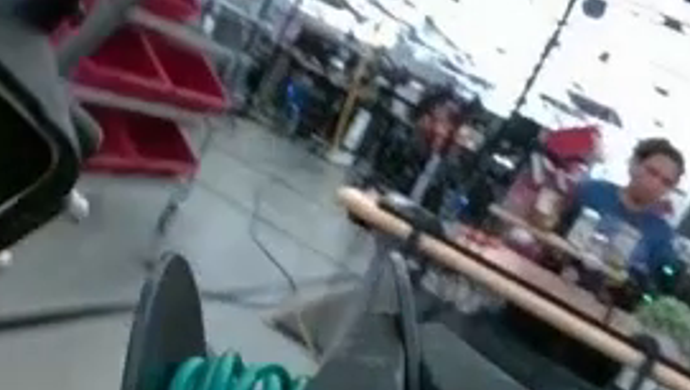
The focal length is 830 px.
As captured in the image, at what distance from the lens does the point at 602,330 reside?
203.4 cm

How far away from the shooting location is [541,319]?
6.829ft

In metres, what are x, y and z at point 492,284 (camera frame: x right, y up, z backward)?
(0.373, -0.227, -2.090)

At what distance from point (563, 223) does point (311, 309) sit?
165.8 centimetres

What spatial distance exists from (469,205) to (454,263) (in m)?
0.478

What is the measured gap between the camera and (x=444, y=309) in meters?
2.440

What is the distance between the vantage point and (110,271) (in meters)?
3.112

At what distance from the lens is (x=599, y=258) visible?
217.7 centimetres

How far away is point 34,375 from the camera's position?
2.147m

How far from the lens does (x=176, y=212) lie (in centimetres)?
415.0

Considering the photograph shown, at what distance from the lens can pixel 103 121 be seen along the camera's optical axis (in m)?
3.186

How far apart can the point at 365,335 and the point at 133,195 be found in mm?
4100

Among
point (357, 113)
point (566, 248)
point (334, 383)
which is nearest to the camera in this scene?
point (334, 383)

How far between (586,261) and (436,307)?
478 millimetres

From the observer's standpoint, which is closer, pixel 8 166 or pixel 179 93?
pixel 8 166

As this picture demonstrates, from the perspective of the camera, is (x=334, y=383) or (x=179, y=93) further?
(x=179, y=93)

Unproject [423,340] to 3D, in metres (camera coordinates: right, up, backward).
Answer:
(0.009, -0.017, -0.098)

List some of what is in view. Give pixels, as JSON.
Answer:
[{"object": "person", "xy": [645, 210]}]
